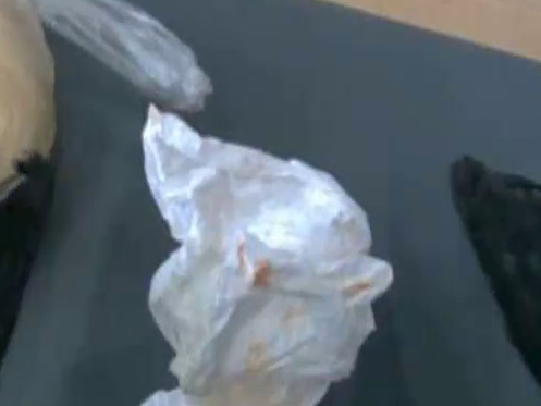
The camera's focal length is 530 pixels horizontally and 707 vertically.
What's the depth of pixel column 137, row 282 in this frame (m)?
about 0.145 meters
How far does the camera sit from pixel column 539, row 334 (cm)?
about 10.2 centimeters
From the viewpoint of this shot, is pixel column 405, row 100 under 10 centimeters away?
nope
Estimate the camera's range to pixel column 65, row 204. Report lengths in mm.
about 152 millimeters
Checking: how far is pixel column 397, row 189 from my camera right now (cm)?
about 17.5 centimeters
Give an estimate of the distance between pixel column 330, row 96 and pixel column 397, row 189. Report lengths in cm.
about 3.5 centimeters
